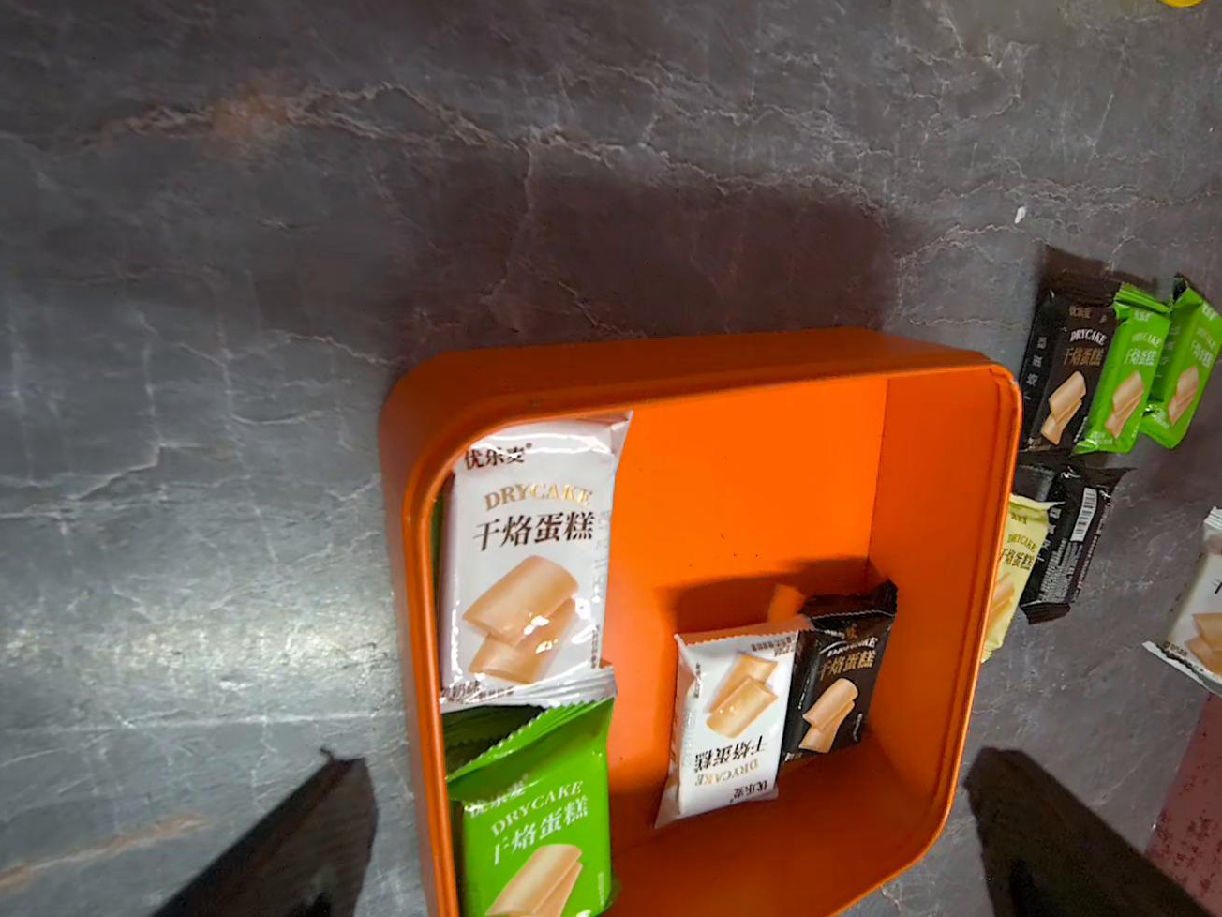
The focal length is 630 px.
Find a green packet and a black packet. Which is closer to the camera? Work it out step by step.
Green packet: pixel (1197, 324), depth ≈ 33.4 cm
Black packet: pixel (841, 649), depth ≈ 24.6 cm
Depths: 24.6 < 33.4
Answer: black packet
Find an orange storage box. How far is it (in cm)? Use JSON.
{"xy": [815, 449], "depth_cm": 24.0}
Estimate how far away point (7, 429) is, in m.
0.131
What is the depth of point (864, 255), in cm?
23.1
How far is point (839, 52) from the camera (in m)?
0.205
